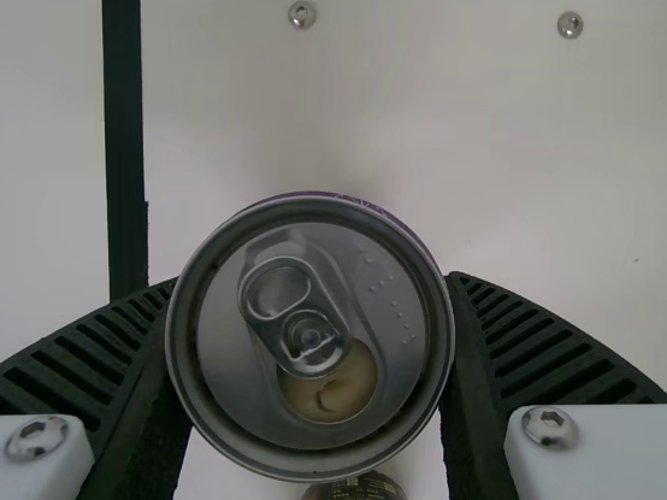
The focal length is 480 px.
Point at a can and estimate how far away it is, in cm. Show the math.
Location: (311, 325)
Edges: (310, 193), (310, 481)
Size in pixels = 481 − 193 = 288 px
Actual size ≈ 5.4 cm
Depth = focal length × actual size / size in pixels = 480 × 5.4 / 288 = 9.0 cm
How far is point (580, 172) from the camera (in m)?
0.25
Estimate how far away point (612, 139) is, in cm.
24.9
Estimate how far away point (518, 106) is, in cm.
24.5
